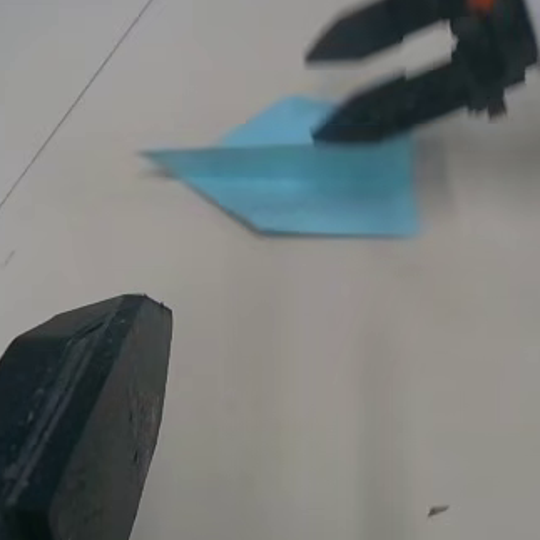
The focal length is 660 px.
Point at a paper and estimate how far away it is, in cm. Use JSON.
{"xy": [286, 186], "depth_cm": 35.1}
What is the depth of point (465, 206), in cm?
34.5
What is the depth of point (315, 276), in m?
0.311
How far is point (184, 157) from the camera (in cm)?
36.8
